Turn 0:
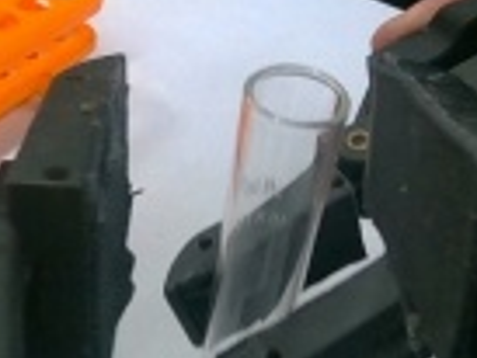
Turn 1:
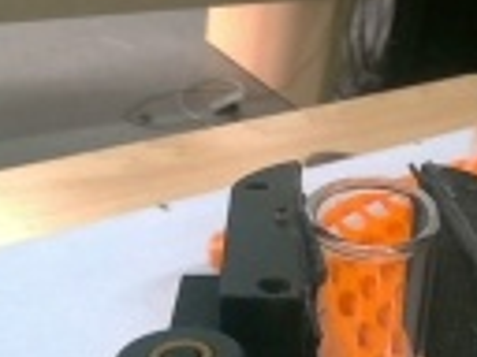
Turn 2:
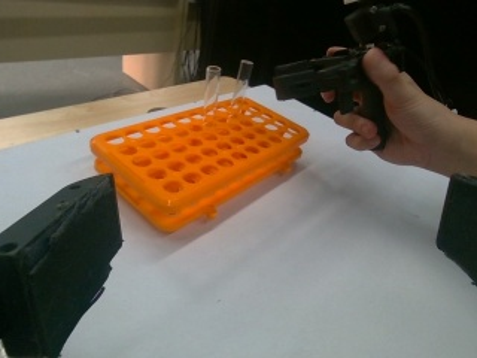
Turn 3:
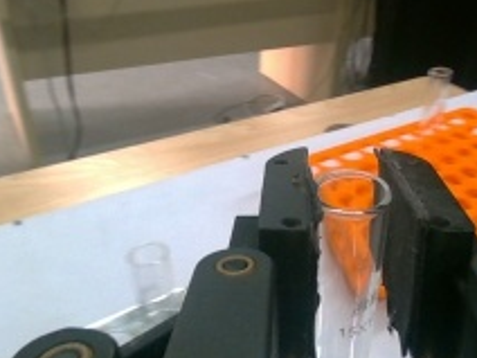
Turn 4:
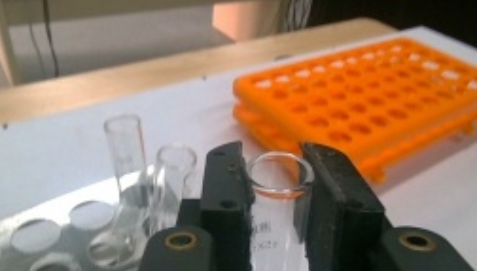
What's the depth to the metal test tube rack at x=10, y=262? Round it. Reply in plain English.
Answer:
I'd estimate 15 centimeters.
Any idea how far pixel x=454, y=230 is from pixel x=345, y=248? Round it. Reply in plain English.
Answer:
I get 26 centimeters.
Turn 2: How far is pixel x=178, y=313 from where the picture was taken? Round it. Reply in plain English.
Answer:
It's roughly 24 centimeters from the lens.
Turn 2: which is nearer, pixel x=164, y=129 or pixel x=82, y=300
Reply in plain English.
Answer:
Pixel x=82, y=300, I think.
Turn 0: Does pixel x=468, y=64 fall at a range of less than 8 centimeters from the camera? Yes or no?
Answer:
No
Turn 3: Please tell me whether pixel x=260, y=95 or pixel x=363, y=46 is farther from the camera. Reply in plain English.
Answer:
Pixel x=260, y=95 is farther.
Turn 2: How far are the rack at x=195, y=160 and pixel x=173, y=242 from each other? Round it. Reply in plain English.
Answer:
Just about 9 centimeters.
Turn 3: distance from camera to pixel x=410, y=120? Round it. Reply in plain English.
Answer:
55 centimeters.
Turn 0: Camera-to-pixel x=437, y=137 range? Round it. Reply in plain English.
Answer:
Estimated at 9 centimeters.
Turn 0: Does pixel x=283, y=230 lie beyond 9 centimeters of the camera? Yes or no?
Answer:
Yes
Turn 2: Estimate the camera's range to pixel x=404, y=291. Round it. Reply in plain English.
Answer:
Its depth is about 30 centimeters.
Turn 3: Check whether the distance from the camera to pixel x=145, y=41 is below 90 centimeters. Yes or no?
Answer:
No
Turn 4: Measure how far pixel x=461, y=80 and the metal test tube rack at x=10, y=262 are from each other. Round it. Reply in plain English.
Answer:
I'd say 40 centimeters.
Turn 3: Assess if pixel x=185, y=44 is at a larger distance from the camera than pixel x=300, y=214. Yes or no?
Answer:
Yes
